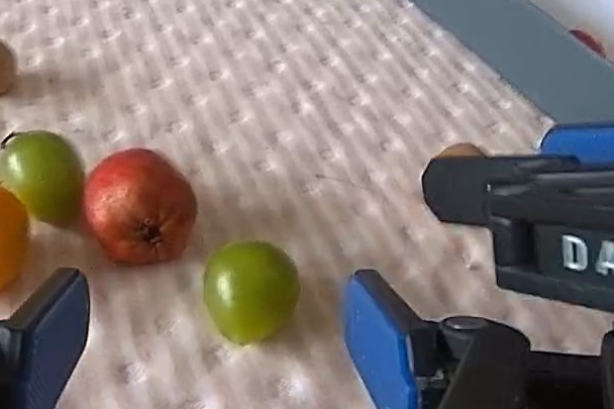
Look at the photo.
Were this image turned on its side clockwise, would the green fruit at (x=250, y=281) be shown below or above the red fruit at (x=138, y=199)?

below

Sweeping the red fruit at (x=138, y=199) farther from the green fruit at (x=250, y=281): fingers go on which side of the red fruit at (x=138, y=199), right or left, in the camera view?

right

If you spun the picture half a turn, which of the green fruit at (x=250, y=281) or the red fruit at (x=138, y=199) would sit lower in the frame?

the red fruit

